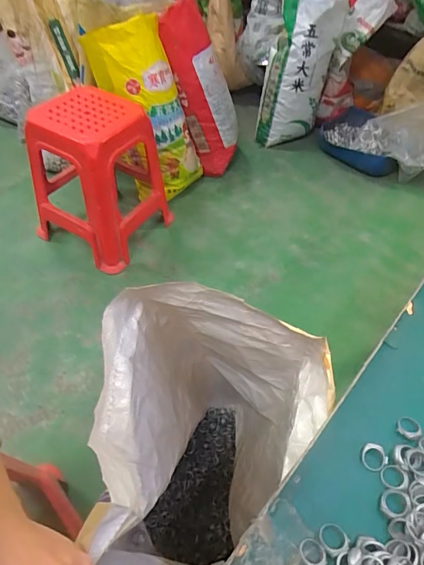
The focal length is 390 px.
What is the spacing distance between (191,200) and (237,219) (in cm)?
23.6

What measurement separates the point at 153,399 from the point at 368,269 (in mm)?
1385

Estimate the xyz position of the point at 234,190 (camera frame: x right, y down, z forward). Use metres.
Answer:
(0.105, -0.437, 1.852)

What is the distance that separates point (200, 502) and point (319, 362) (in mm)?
572

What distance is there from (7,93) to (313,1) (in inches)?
66.03

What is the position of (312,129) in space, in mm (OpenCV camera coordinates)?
(541, -824, 2104)

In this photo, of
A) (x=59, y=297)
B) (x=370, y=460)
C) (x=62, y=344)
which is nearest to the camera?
(x=370, y=460)

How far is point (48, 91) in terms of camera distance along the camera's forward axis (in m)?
1.91

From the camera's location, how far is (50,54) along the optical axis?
6.236 feet

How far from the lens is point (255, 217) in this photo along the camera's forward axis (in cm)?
172.7

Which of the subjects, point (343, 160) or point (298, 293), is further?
point (343, 160)

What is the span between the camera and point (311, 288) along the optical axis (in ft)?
4.83

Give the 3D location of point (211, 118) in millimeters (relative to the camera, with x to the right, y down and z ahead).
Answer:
(-1, -745, 1775)

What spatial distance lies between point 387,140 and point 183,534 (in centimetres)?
181.9

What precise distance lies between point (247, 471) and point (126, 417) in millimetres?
424

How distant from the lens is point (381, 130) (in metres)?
1.89

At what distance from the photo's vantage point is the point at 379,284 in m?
1.75

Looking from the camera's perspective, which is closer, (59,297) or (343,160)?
(59,297)

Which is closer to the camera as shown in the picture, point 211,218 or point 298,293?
point 298,293

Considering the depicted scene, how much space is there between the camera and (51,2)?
1921mm

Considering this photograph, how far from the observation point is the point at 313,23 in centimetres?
186.4

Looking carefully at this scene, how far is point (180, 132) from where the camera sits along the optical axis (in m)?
1.62

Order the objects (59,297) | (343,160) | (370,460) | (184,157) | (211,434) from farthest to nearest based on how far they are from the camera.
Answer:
(343,160) → (184,157) → (59,297) → (211,434) → (370,460)
